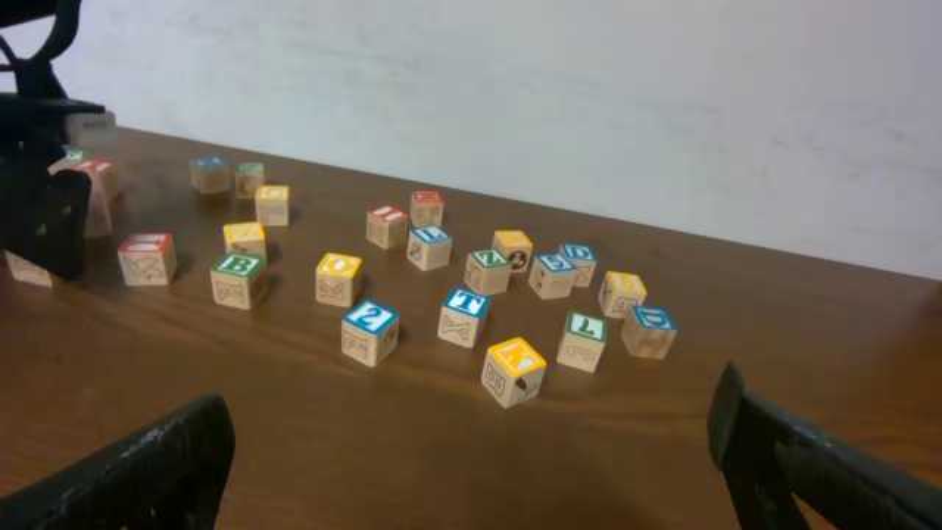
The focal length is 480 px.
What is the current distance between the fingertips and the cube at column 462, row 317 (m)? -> 0.255 meters.
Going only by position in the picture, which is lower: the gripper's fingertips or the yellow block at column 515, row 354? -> The gripper's fingertips.
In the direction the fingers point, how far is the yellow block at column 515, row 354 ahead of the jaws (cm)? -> 19.0 centimeters.
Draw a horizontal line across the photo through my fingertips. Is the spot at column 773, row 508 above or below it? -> Below.
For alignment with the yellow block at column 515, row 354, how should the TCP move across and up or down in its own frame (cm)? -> 3.1 centimeters to the right; 11.4 centimeters down.
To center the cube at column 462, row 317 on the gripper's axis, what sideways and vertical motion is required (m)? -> 0.004 meters to the left; 0.110 meters down.
